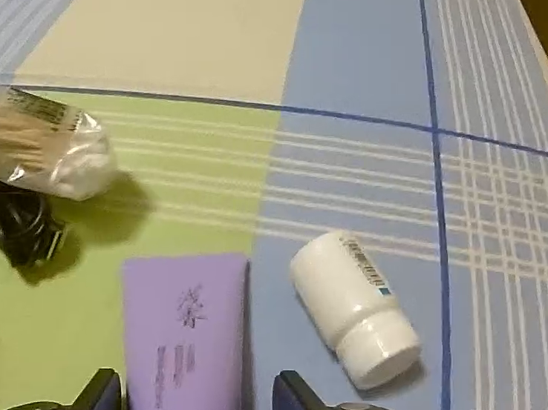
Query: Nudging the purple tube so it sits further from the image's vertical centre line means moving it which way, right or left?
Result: left
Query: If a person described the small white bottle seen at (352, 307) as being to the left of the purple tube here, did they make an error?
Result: yes
